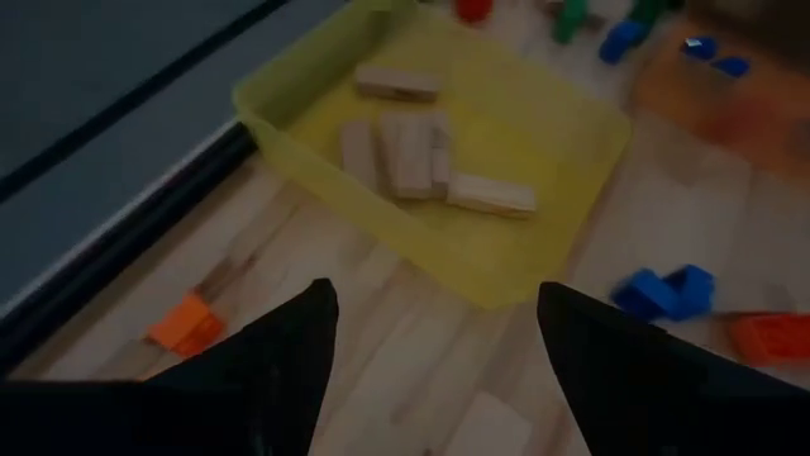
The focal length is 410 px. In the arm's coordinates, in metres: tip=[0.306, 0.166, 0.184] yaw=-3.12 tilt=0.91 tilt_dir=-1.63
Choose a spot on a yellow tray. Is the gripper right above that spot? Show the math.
Yellow tray: at (541, 137)
Where the gripper would land: (396, 409)
Gap right in the picture ≈ 0.129 m
Gap up in the picture ≈ 0.232 m
Picture right, in the arm's axes = (cos(yaw), sin(yaw)) = (cos(-3.12), sin(-3.12)) = (-1.000, -0.022)
Picture up, in the arm's axes = (-sin(yaw), cos(yaw)) = (0.022, -1.000)
Move = gap right × picture right + gap up × picture up = 0.129 × (-1.000, -0.022) + 0.232 × (0.022, -1.000) = (-0.124, -0.235) m
New position = tip + move = (0.306, 0.166) + (-0.124, -0.235) = (0.182, -0.069) m
Length of the move = √((-0.124)² + (-0.235)²) = 0.266 m
Lined up (within 0.02 m)? 0.266 ≥ 0.02, so no
